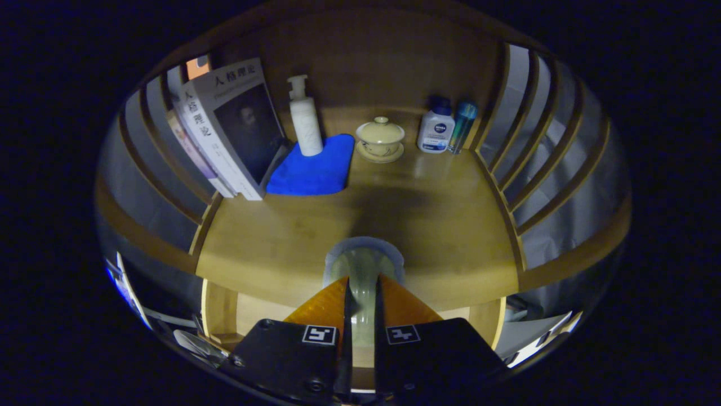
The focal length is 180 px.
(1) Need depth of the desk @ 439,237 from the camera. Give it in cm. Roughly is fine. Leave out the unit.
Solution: 25
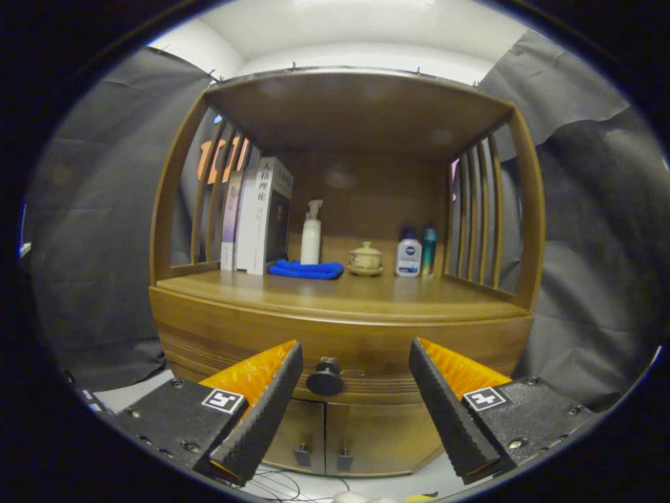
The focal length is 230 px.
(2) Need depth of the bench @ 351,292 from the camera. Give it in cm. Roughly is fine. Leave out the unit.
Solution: 35
